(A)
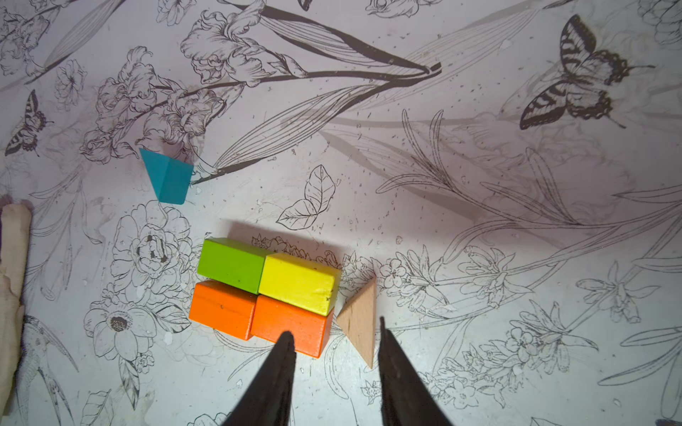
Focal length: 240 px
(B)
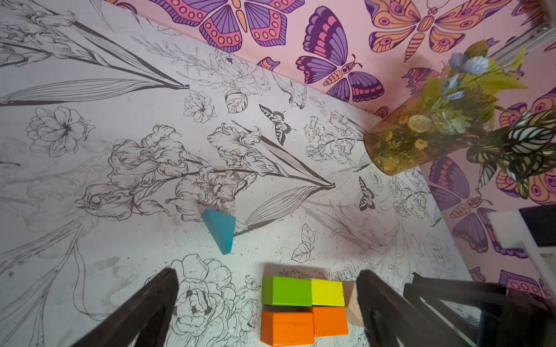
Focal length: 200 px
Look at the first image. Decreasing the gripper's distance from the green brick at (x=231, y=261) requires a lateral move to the left.
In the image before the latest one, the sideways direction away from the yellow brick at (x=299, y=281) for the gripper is right.
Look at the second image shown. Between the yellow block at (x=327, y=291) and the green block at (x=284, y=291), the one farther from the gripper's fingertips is the yellow block.
